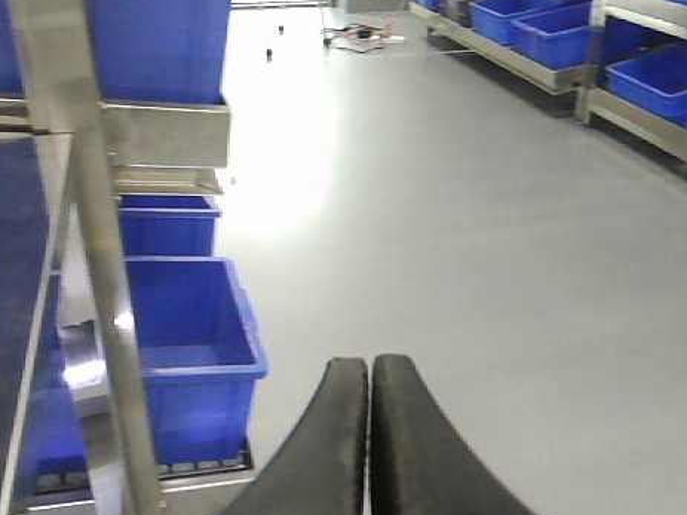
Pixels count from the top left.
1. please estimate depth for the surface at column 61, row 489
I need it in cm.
105.3
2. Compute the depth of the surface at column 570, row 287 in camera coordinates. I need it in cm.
199.0
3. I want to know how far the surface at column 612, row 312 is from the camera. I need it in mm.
1876
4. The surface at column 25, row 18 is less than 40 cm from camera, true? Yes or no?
no
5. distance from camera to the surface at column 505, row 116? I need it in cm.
328.1
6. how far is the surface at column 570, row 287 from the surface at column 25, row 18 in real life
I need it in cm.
162.6
